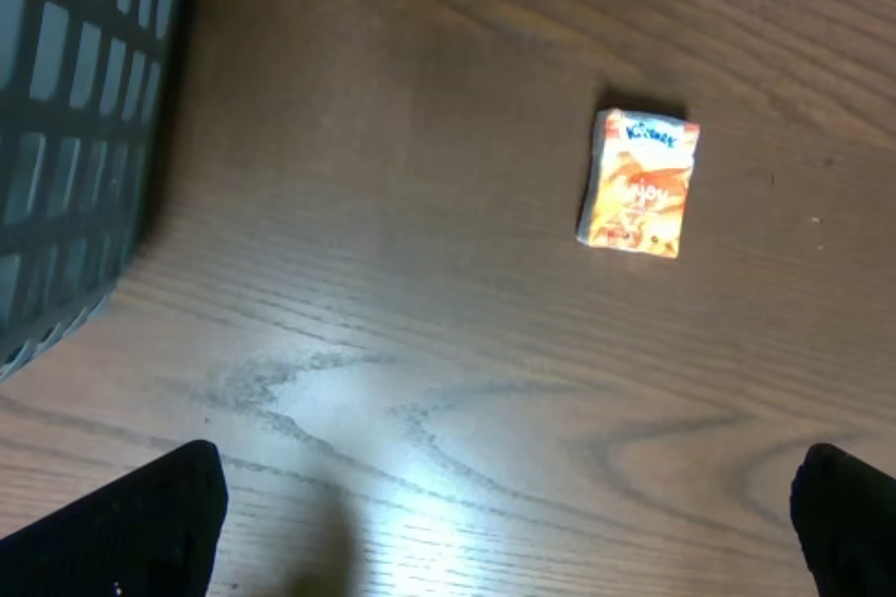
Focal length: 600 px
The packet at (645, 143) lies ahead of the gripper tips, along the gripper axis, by 23.5 centimeters.
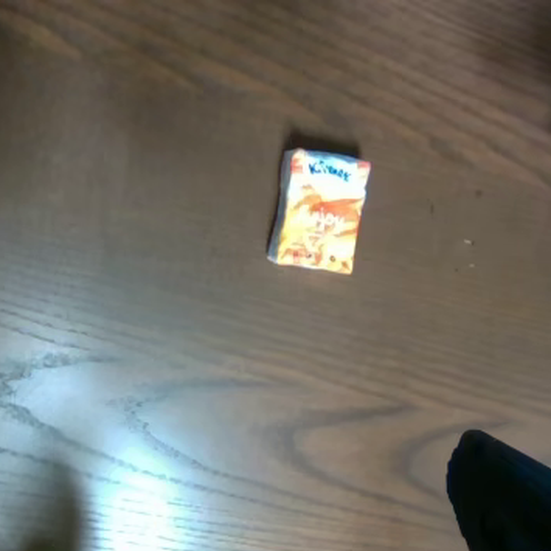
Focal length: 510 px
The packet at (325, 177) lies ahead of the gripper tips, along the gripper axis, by 23.5 centimeters.
